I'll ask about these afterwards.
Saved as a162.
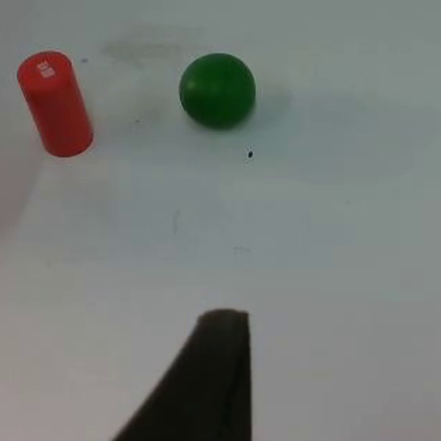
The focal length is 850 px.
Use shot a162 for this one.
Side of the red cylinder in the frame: left.
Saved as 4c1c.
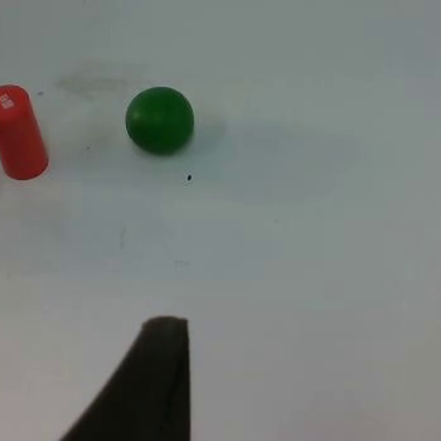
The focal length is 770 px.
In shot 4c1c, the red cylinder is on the left.
